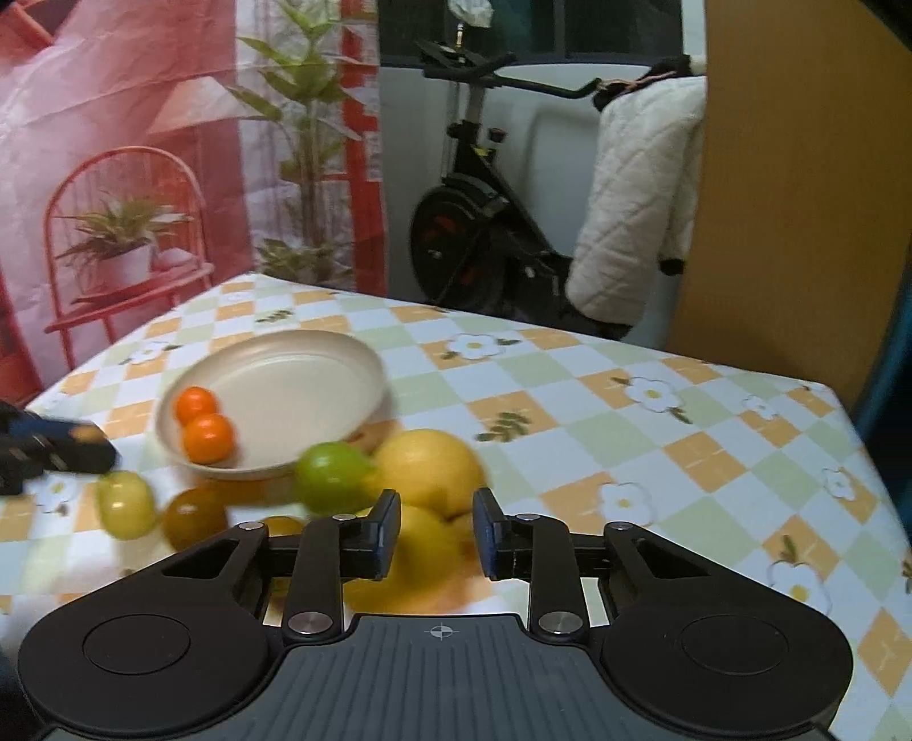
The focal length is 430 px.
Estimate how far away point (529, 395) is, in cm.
35.4
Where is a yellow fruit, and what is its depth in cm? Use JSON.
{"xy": [435, 472], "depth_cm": 21.7}
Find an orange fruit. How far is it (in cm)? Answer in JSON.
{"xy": [207, 438], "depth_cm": 26.6}
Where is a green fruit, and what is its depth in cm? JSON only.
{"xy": [330, 472], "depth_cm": 22.9}
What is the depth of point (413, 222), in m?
1.425
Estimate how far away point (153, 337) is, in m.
0.472
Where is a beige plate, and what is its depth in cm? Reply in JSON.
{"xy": [296, 389], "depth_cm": 35.5}
